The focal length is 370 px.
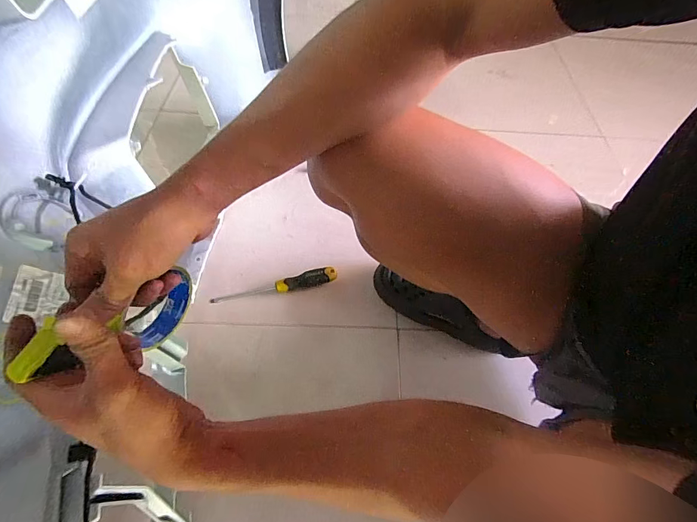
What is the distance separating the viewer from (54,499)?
1.131 ft

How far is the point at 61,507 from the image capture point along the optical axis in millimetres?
345

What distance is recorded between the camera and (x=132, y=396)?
24.8 cm

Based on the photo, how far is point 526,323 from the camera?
0.429 m

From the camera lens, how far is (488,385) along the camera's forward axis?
0.608 metres

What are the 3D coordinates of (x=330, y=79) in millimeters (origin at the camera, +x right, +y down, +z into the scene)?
(-13, -132, 277)

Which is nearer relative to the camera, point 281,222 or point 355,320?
point 355,320

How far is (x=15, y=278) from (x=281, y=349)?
1.176ft

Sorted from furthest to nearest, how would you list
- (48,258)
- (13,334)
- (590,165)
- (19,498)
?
(590,165), (48,258), (19,498), (13,334)

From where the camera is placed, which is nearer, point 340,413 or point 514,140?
point 340,413

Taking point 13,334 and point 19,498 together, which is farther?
point 19,498

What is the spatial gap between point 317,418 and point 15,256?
1.261 ft

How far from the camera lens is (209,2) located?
29.48 inches

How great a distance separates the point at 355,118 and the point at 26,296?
39.3 centimetres

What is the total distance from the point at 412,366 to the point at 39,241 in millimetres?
539

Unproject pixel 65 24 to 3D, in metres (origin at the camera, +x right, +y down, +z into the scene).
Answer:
(-0.363, -0.304, 0.511)

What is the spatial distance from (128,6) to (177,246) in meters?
0.574

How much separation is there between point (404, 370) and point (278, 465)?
1.312ft

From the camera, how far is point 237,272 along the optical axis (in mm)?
727

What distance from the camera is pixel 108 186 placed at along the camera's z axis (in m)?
0.588

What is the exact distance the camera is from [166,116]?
0.998 metres

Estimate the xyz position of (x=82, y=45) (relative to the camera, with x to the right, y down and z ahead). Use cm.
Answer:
(-36.6, -29.6, 54.4)

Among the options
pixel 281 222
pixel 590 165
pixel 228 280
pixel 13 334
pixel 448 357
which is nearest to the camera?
pixel 13 334
